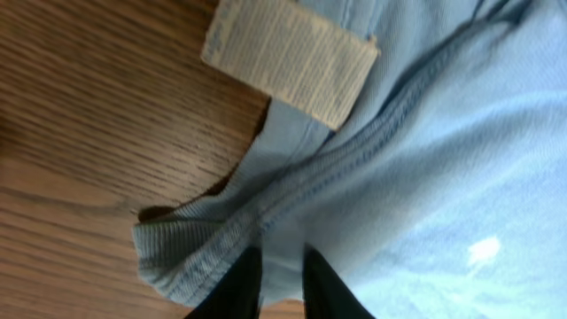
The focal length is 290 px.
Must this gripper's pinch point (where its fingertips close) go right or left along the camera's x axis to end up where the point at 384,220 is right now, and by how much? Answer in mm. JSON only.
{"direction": "right", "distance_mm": 38}

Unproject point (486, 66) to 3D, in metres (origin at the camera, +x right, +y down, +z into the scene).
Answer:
(0.060, -0.028, 0.084)

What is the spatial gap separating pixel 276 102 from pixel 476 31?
6.2 cm

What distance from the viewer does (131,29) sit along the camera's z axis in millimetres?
83

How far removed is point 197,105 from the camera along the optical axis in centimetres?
9.3

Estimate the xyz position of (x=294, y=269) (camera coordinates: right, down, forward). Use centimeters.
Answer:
(0.4, 4.3, 11.3)

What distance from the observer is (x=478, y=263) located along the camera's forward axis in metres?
0.12

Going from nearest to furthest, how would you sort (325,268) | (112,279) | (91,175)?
(325,268) → (91,175) → (112,279)

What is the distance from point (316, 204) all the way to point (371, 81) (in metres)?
0.05

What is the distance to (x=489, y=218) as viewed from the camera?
0.11 m

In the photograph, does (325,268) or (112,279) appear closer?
(325,268)

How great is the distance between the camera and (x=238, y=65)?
8.7cm

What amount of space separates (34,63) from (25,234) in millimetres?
71

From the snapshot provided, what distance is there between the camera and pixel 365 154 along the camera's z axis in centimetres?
9.7

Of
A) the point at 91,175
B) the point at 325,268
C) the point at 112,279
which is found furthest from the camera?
the point at 112,279

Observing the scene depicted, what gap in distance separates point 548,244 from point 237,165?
13.2cm

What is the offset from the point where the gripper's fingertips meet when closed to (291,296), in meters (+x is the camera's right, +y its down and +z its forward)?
(0.004, 0.024, 0.025)

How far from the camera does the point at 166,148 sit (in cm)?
10.0

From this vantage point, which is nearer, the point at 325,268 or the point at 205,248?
the point at 325,268

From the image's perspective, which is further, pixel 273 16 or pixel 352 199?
pixel 352 199

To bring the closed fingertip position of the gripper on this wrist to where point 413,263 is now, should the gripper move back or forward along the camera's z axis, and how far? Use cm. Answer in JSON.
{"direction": "forward", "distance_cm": 2.4}

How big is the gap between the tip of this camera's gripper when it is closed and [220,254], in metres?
0.03

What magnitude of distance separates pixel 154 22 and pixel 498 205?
0.14m

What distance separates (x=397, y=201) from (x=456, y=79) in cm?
4.4

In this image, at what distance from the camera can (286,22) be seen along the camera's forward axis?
8.1 cm

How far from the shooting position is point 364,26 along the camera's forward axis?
0.272 feet

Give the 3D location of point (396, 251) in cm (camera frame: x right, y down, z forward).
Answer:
(4.5, 3.7, 11.6)
